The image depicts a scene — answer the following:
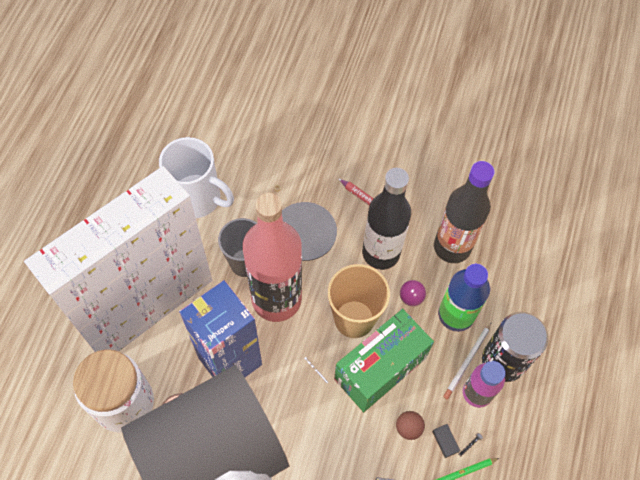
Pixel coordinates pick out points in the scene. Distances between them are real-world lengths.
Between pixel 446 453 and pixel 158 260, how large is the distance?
18.46 inches

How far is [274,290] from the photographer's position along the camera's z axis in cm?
107.1

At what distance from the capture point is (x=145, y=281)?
105.4 centimetres

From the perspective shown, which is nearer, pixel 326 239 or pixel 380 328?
pixel 380 328

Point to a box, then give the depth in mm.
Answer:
(126, 263), 981 mm

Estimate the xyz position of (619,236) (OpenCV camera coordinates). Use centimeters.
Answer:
(47.1, -0.5, 125.6)

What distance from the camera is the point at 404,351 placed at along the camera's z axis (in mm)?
1084

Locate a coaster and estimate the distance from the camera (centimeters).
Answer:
(312,228), 124.8 centimeters

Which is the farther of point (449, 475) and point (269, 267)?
point (449, 475)

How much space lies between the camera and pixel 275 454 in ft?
2.25

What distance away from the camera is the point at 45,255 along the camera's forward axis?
3.044 ft

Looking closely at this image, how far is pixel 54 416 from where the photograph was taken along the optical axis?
1120 millimetres

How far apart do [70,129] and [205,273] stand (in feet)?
1.21

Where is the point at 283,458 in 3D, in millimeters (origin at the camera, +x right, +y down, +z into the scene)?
(-32, 189, 690)

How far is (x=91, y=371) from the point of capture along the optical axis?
3.352 ft

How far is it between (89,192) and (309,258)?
369mm

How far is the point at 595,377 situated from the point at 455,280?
0.27 metres

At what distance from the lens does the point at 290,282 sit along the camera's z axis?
106.6 cm
